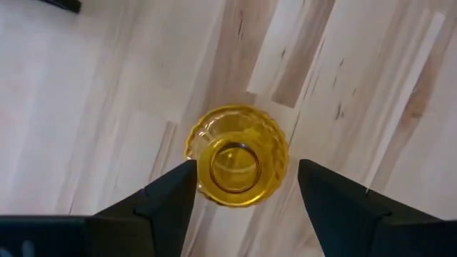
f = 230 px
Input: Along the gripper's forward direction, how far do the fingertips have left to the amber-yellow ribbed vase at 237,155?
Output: 0.6 centimetres along the approach axis.
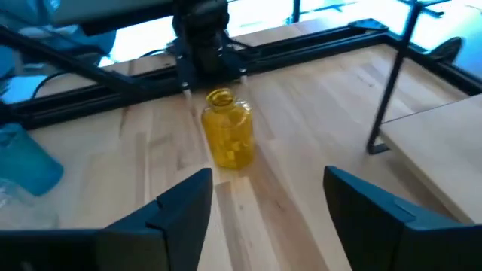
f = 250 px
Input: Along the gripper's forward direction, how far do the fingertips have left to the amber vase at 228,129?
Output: 16.8 centimetres along the approach axis.
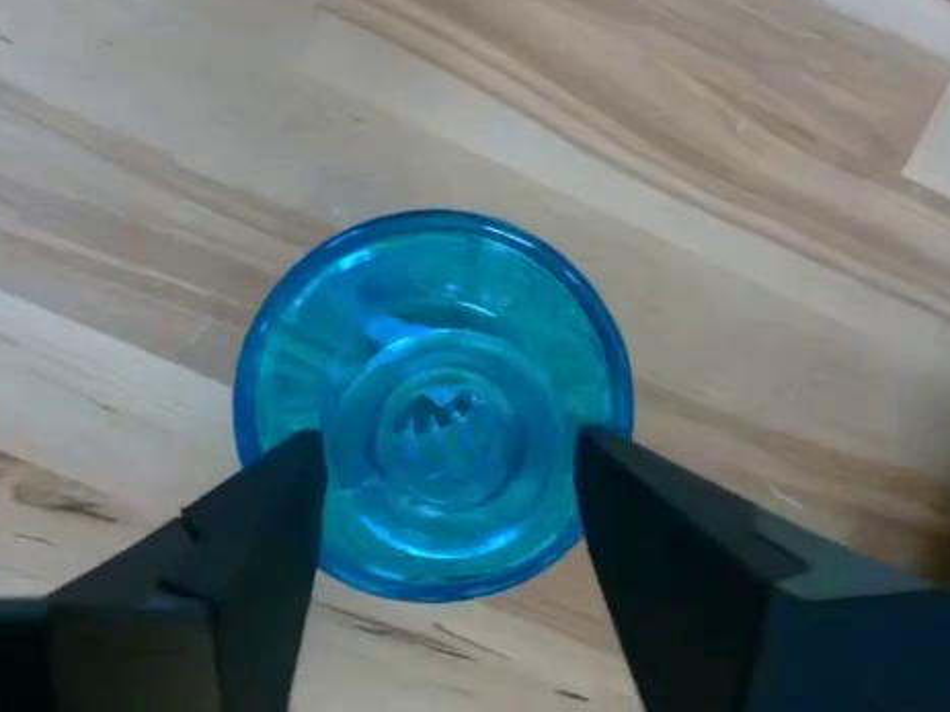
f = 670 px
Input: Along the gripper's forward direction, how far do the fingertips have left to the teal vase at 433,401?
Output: 0.9 centimetres along the approach axis.
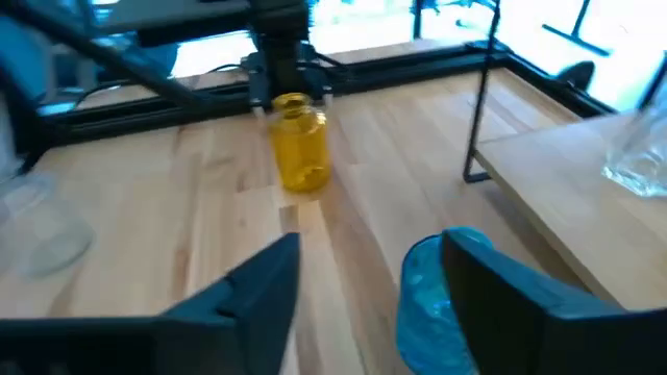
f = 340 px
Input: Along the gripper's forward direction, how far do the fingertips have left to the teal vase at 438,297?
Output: 5.4 centimetres along the approach axis.
